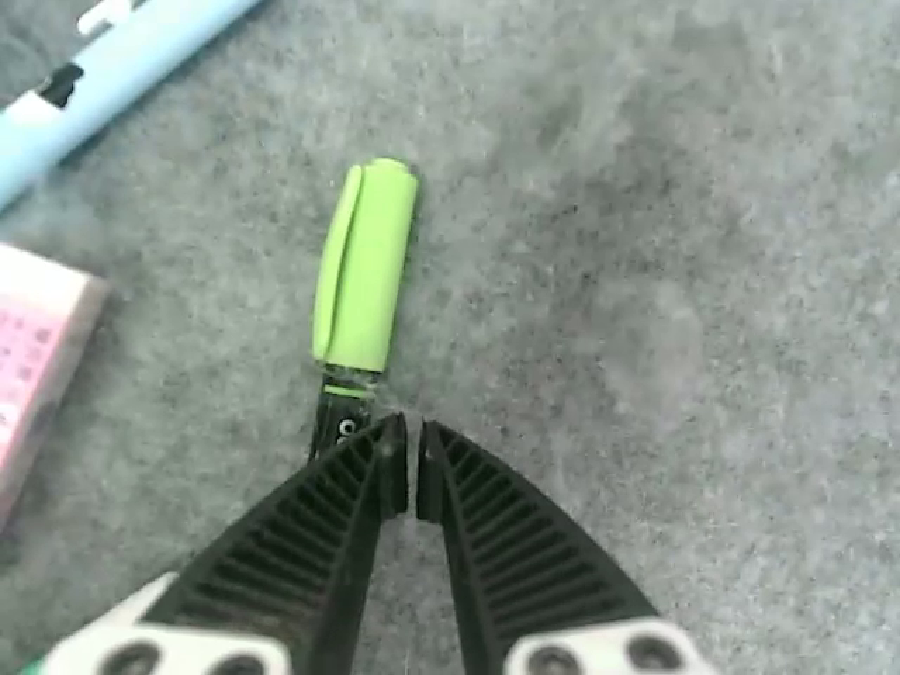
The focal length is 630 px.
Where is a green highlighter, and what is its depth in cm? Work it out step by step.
Pixel: (363, 256)
Edge pixels: (315, 302), (394, 316)
Span in the image = sqrt((394 - 315)^2 + (316 - 302)^2) = 80 px
Real span ≈ 1.5 cm
Distance = focal length * real span / span in the image = 630 * 1.5 / 80 = 11.8 cm
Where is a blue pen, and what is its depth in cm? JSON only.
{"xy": [148, 38], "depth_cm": 11.1}
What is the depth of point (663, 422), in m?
0.147
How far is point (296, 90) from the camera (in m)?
0.125
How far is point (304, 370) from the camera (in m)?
0.126
